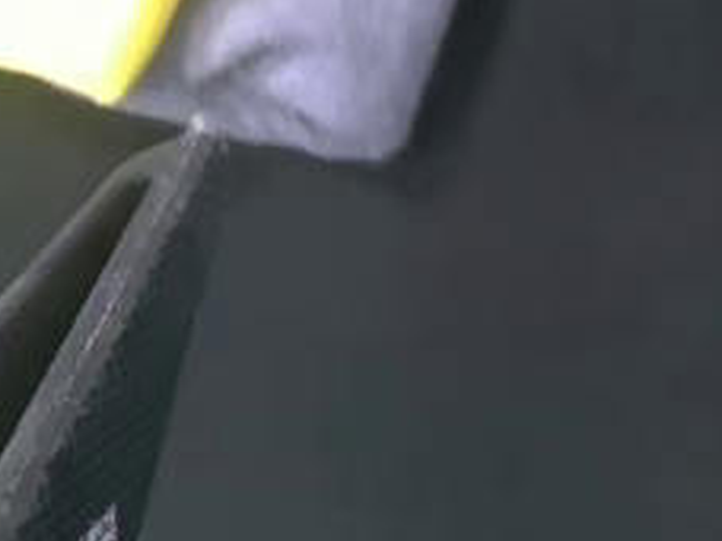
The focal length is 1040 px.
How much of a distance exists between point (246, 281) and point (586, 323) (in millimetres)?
134

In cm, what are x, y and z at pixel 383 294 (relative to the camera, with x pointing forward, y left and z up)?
(40.4, -1.0, -0.9)

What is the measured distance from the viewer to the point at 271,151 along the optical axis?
1.410ft

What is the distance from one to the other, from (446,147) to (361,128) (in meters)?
0.045

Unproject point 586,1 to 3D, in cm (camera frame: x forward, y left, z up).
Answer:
(41.9, -9.4, 11.2)

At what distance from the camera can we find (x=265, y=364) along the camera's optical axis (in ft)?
1.337

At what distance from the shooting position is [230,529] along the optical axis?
39.5 cm

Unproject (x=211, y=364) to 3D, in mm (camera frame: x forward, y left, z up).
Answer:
(412, 55, -35)

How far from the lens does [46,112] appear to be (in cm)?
45.4

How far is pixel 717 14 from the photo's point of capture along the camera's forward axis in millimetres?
405

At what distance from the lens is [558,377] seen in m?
0.383

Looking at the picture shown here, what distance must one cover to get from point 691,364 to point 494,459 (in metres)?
0.081

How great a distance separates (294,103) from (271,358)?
3.83 inches

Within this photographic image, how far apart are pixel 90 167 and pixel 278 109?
9.1cm

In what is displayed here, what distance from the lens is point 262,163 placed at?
42.9 centimetres

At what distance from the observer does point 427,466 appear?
38.5 centimetres

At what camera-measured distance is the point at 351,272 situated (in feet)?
1.343

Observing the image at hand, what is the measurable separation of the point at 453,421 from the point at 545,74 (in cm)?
14.4
